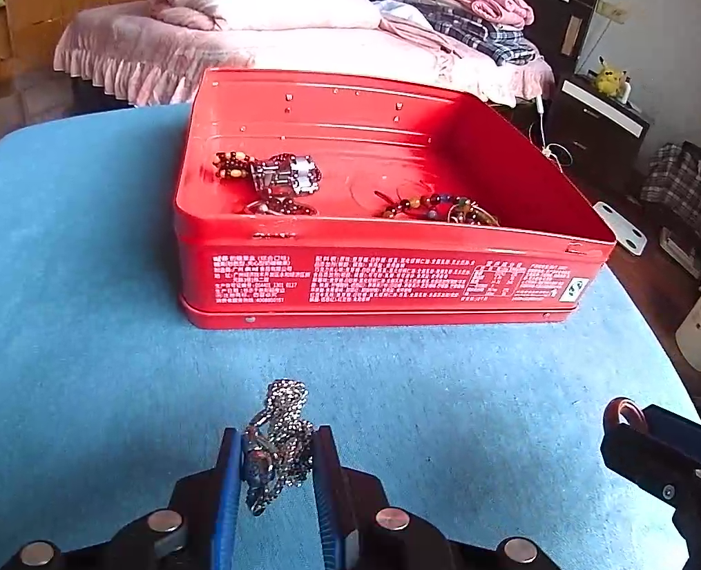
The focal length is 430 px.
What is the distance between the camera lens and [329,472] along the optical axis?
0.087 m

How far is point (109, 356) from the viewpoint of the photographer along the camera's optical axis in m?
0.177

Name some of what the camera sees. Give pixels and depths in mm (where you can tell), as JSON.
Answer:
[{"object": "open red metal tin", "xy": [387, 282], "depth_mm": 201}, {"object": "blue cloth", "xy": [35, 344], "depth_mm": 171}, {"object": "blue cloth-covered table", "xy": [35, 309], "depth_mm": 185}, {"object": "bunched chain", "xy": [280, 448]}]

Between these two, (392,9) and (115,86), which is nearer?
(115,86)

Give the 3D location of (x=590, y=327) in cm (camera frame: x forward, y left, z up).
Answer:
(26.4, -17.0, -2.5)

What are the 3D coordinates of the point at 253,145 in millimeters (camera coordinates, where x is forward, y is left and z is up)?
(349, 81, 123)

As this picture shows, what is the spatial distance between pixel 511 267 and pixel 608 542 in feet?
0.496

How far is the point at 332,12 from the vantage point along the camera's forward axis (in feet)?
3.641

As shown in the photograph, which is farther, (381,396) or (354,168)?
(354,168)

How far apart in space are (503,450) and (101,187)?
31.5cm

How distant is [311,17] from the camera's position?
3.514 feet

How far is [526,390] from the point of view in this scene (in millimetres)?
212

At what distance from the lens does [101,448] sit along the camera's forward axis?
0.144m

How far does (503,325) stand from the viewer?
0.244 meters

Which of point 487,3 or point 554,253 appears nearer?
point 554,253

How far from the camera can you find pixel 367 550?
6.8cm

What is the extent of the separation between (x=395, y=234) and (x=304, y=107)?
8.94 inches

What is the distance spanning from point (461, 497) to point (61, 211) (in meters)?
0.305
